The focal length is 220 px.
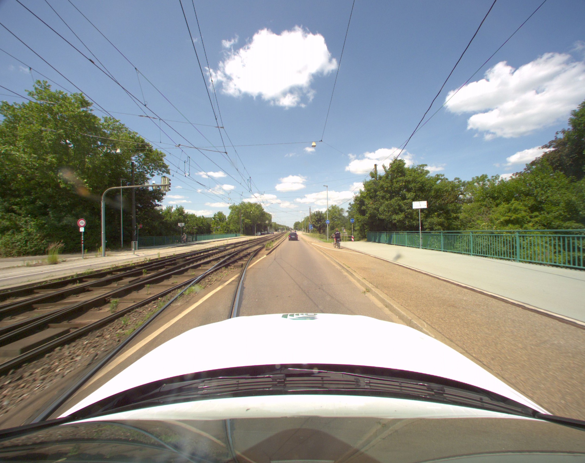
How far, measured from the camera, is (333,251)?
15337 millimetres

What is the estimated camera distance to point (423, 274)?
753 cm

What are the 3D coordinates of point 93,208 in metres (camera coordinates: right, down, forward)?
(-28.14, -2.96, 30.28)

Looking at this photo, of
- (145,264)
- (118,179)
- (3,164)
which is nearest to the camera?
(145,264)

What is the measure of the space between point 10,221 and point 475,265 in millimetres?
39565

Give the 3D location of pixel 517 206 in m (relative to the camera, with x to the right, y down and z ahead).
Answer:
(19.19, -2.00, 19.00)

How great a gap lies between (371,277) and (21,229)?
35.6 metres

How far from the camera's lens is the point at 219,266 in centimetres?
976

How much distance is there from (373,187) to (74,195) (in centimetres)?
3438

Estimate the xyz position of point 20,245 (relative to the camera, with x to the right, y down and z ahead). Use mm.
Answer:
(-28083, 1528, 22253)

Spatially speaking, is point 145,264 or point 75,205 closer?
point 145,264

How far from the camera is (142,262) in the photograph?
11451 millimetres

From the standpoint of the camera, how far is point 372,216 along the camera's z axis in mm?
26317

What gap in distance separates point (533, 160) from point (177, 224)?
49.1m

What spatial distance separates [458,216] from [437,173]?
4890 mm

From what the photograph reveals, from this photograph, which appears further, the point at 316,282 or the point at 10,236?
the point at 10,236

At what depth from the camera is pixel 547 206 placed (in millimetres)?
17883

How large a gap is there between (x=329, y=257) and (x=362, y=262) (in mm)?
2724

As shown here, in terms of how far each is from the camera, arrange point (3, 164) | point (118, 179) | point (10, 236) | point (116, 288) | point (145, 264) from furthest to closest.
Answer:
point (118, 179), point (10, 236), point (3, 164), point (145, 264), point (116, 288)

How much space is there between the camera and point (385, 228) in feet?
87.1

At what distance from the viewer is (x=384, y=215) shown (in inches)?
857

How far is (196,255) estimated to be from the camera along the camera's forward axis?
14542 millimetres

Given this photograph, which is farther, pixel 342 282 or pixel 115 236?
pixel 115 236
